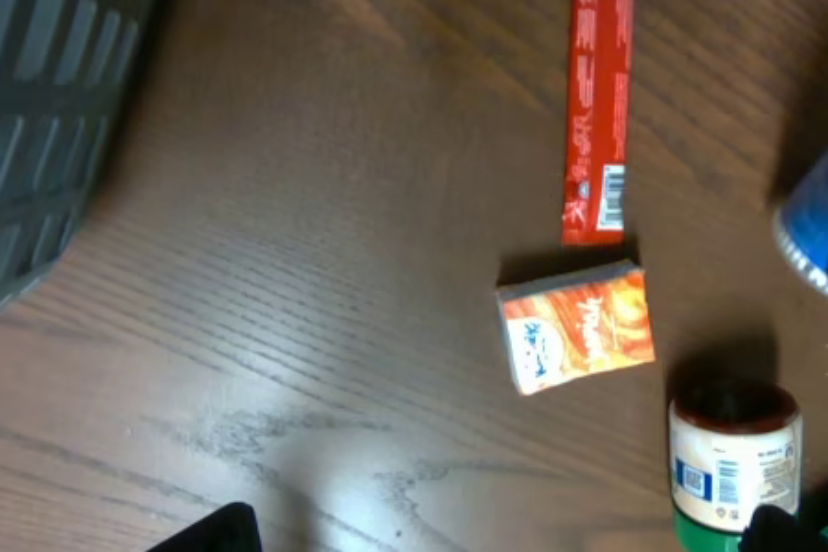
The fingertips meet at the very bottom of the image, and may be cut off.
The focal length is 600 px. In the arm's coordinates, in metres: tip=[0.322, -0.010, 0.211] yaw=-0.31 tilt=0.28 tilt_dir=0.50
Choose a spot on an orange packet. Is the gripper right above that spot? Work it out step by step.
Orange packet: at (575, 317)
Spot straight below the gripper: (410, 286)
Gap right in the picture ≈ 0.077 m
Gap up in the picture ≈ -0.012 m
Picture right, in the arm's axes = (cos(yaw), sin(yaw)) = (cos(-0.31), sin(-0.31)) = (0.952, -0.305)
Picture up, in the arm's axes = (-sin(yaw), cos(yaw)) = (0.305, 0.952)
Move = gap right * picture right + gap up * picture up = 0.077 * (0.952, -0.305) + (-0.012) * (0.305, 0.952) = (0.070, -0.035) m
Goal = tip + move = (0.322, -0.010) + (0.070, -0.035) = (0.392, -0.045) m
Distance to move = sqrt(0.070^2 + (-0.035)^2) = 0.078 m
Lined up (within 0.02 m)? 0.078 >= 0.02, so no
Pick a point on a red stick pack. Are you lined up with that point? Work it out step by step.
Red stick pack: at (591, 87)
Spot straight below the gripper: (410, 286)
Gap right in the picture ≈ 0.088 m
Gap up in the picture ≈ 0.096 m
Picture right, in the arm's axes = (cos(yaw), sin(yaw)) = (cos(-0.31), sin(-0.31)) = (0.952, -0.305)
Picture up, in the arm's axes = (-sin(yaw), cos(yaw)) = (0.305, 0.952)
Move = gap right * picture right + gap up * picture up = 0.088 * (0.952, -0.305) + 0.096 * (0.305, 0.952) = (0.113, 0.065) m
Goal = tip + move = (0.322, -0.010) + (0.113, 0.065) = (0.435, 0.055) m
Distance to move = sqrt(0.113^2 + 0.065^2) = 0.130 m
Lined up (within 0.02 m)? 0.130 >= 0.02, so no
